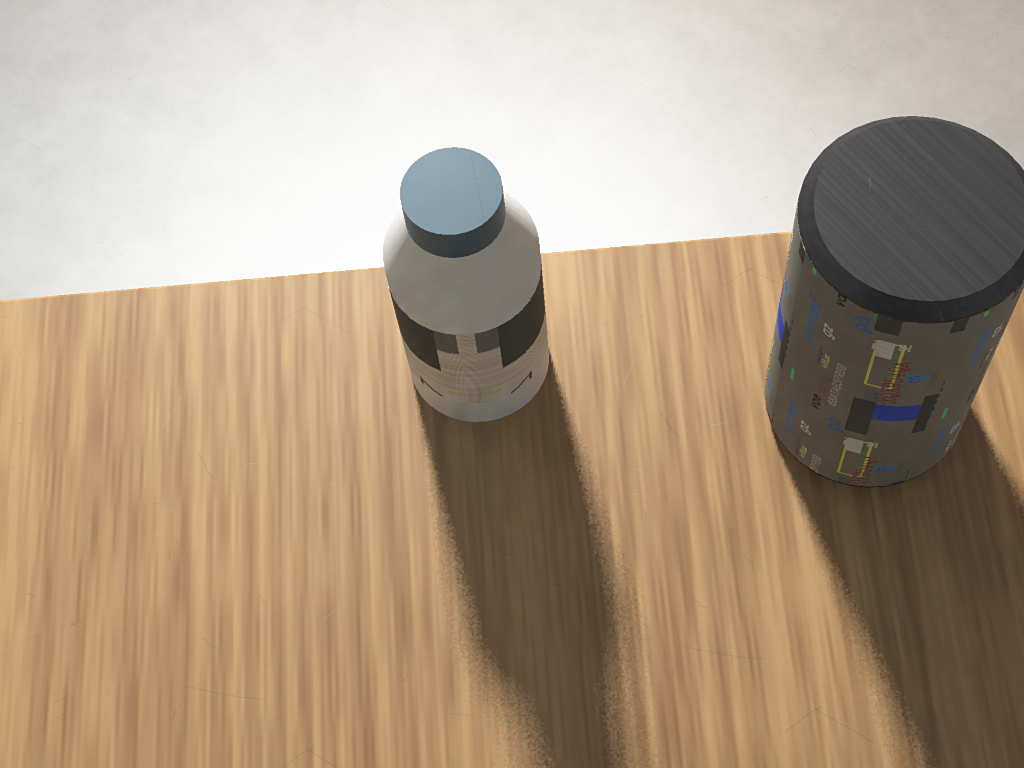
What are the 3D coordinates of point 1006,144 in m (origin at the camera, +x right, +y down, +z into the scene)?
(0.505, -0.245, 1.674)

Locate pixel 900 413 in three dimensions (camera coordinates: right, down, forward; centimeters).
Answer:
(11.5, 0.9, 48.5)

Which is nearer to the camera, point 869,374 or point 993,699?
point 869,374

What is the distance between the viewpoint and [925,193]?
1.465 feet

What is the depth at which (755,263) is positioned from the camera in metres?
0.58

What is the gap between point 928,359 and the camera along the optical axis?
1.487 feet

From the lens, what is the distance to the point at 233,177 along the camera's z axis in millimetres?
1712

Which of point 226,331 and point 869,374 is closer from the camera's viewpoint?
point 869,374

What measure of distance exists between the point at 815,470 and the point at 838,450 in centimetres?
2.2

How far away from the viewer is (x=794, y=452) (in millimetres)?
539

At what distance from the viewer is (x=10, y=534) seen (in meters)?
0.55

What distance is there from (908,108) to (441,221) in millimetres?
1327

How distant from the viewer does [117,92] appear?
177.0 centimetres

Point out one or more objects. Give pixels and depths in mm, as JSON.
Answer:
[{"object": "can", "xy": [893, 297], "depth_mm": 433}]

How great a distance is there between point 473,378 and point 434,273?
5.5 cm

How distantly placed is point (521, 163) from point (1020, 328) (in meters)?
1.17

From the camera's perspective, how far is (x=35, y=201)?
67.46 inches
